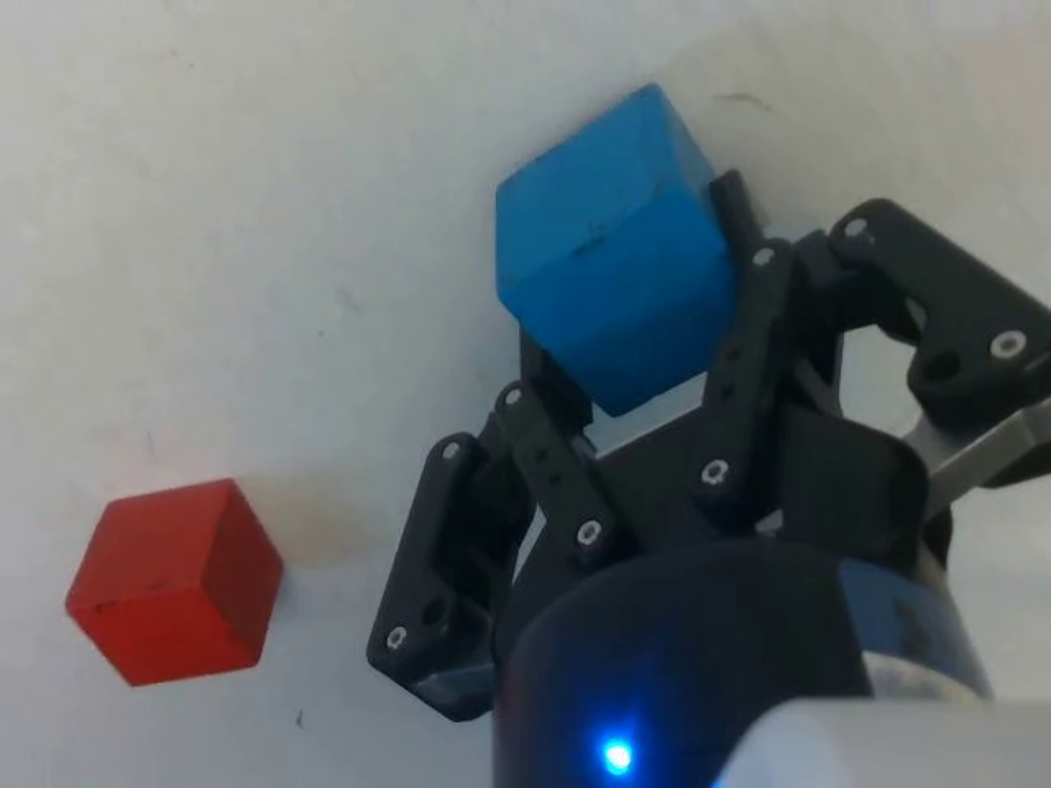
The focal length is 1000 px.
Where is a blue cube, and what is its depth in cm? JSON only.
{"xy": [614, 271], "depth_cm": 22.3}
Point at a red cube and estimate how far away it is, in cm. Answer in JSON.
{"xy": [173, 591], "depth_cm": 33.0}
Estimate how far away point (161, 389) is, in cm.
33.9
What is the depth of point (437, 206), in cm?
29.3
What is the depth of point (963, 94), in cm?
27.3
